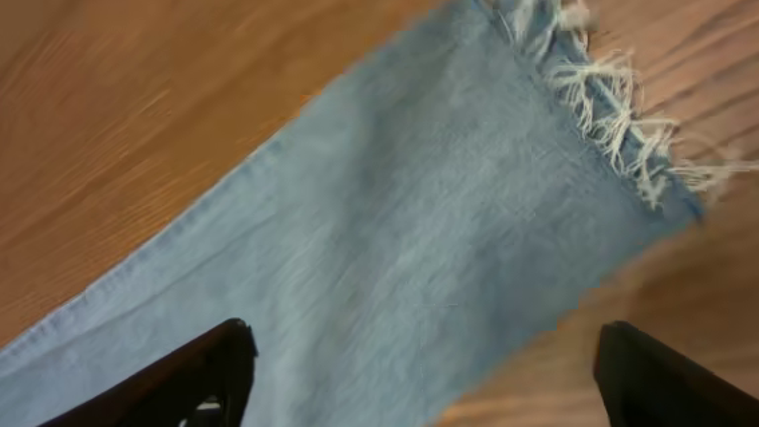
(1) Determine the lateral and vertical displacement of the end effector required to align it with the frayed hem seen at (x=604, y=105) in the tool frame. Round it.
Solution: 7 centimetres right / 3 centimetres up.
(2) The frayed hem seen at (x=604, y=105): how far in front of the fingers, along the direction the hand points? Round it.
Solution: 11 centimetres.
